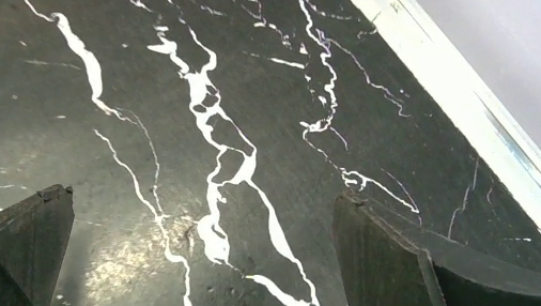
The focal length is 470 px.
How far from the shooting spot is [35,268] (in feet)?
0.378

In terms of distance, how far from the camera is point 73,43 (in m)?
0.208

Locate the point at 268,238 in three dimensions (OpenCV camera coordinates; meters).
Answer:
(-0.001, 0.037, 0.203)

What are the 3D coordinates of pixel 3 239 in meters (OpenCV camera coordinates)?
(-0.059, 0.019, 0.097)

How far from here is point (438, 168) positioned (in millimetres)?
243

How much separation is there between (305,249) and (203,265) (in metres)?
0.045

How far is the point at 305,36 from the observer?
24.9 centimetres

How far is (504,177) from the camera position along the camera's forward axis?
0.254m

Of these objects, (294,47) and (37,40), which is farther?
(294,47)

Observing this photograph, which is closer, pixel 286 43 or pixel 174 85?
pixel 174 85

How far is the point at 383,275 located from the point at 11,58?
0.597ft

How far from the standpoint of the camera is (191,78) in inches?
8.67

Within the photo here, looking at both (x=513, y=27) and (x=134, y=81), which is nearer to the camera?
(x=134, y=81)

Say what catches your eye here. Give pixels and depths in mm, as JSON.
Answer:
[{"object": "metal rail", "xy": [453, 85], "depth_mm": 269}]

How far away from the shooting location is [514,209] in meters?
0.248

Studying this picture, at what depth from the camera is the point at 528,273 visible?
84 millimetres

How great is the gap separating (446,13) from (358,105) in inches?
4.04

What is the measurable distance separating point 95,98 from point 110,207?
51mm
